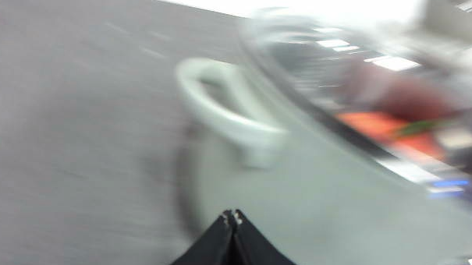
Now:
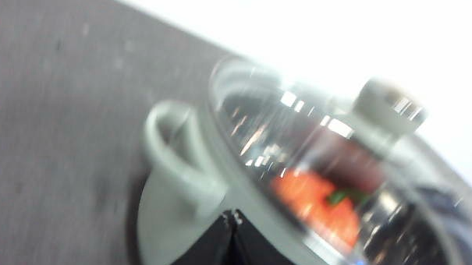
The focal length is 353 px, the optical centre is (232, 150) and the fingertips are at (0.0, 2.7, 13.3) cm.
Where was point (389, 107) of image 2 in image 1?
[455, 6]
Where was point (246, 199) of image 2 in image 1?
[312, 136]
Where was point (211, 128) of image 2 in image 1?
[254, 72]
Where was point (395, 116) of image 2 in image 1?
[464, 18]
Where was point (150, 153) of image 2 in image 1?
[190, 104]
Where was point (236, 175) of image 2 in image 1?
[296, 114]
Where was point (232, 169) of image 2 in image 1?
[289, 108]
